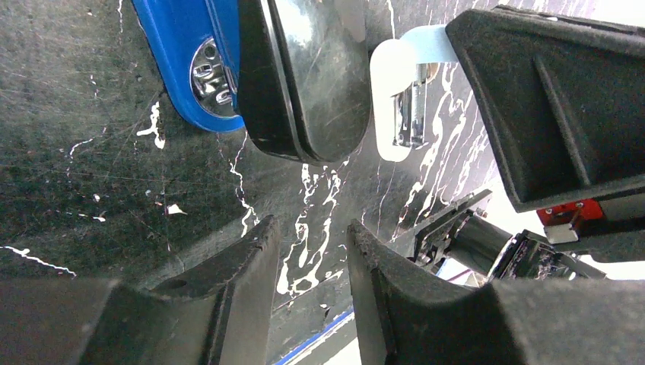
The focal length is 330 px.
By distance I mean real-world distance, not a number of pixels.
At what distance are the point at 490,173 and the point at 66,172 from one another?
1.511 ft

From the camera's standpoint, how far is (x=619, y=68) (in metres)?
0.100

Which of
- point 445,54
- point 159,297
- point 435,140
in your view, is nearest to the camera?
point 159,297

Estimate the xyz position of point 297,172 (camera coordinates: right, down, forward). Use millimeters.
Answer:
(-10, -7, 169)

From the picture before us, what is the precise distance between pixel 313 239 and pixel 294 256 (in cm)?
1.6

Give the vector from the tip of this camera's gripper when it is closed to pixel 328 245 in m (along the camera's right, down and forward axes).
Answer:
(0.011, 0.023, 0.075)

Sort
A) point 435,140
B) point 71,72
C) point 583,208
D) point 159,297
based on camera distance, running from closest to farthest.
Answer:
point 159,297 < point 71,72 < point 583,208 < point 435,140

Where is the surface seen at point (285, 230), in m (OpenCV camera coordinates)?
(-0.017, 0.025, 0.184)

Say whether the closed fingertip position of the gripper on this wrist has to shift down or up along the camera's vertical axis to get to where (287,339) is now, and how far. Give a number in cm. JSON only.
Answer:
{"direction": "down", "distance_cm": 9.7}

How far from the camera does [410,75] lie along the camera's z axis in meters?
0.167

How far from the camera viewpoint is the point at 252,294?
0.091 metres

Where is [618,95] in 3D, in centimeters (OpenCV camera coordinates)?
(9.4, -2.8, 10.1)

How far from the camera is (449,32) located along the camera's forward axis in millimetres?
134

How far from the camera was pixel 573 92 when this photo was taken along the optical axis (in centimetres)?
10.9

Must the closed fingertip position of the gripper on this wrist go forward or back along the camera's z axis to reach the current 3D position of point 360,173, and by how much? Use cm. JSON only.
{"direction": "forward", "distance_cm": 6.3}

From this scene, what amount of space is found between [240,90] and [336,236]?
164 mm

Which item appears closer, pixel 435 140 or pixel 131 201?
pixel 131 201

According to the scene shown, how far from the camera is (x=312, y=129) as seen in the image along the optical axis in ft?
0.240

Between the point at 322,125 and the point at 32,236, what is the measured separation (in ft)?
0.312

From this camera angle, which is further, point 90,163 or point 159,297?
point 90,163

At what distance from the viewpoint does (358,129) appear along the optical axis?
84 mm

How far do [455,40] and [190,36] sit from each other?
102 millimetres

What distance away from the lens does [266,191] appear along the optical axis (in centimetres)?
16.0

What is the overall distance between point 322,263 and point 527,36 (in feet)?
0.562

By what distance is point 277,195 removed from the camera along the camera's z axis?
167mm

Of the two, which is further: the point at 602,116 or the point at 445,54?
the point at 445,54

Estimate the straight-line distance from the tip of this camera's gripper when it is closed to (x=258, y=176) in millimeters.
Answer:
33
